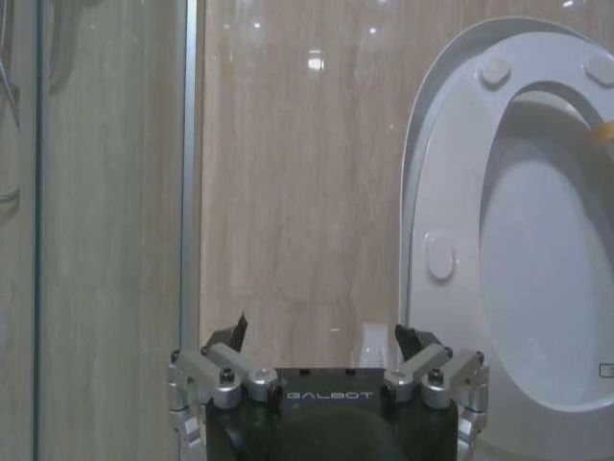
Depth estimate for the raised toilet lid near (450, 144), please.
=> 14.9 inches
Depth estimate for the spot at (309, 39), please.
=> 28.0 inches
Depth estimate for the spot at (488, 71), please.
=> 15.0 inches
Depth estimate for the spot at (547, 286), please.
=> 16.1 inches
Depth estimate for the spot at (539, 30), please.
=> 16.4 inches
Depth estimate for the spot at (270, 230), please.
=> 28.3 inches
